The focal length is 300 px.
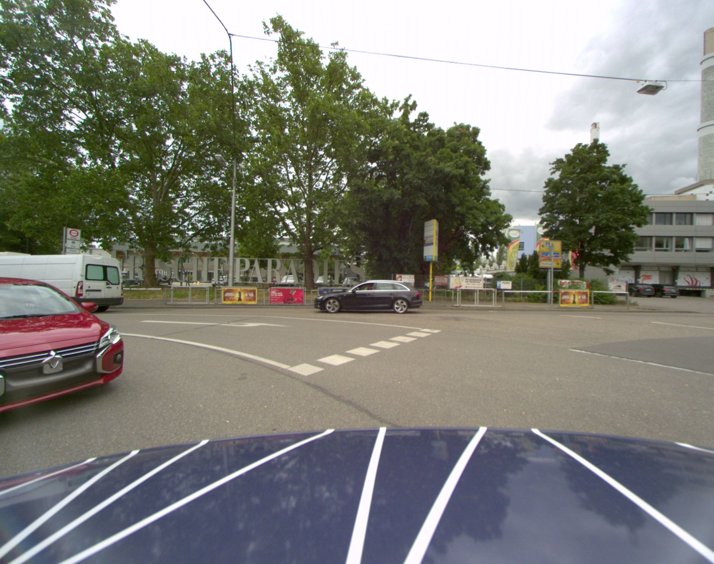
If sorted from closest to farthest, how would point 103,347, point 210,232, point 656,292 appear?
point 103,347 → point 210,232 → point 656,292

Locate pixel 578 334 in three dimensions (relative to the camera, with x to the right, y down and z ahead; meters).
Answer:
(6.55, 1.55, 8.13)

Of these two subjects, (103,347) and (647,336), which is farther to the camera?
(647,336)

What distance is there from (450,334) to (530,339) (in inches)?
81.6

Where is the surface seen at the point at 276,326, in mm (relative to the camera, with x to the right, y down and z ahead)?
(-2487, 1417, 9746)

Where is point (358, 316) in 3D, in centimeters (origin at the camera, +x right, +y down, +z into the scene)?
(13, 143, 1241)

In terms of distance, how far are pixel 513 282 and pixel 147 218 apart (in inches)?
1125

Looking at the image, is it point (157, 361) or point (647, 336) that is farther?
point (647, 336)

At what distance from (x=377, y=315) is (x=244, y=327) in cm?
536

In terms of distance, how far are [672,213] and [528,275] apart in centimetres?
3405

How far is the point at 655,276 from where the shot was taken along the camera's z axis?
37.5 metres

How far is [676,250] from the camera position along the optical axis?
3474cm

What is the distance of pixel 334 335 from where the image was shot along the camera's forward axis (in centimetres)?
822

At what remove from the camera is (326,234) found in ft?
56.4

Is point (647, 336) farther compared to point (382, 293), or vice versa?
point (382, 293)

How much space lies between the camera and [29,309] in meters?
5.01

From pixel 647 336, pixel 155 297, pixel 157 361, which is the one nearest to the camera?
pixel 157 361

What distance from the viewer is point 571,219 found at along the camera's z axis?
66.2ft

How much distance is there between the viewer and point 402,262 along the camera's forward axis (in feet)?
64.9

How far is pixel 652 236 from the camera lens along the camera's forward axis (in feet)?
116

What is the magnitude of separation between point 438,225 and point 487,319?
27.3 feet

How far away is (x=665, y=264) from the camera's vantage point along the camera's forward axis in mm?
36289

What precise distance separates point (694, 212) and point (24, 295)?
2271 inches
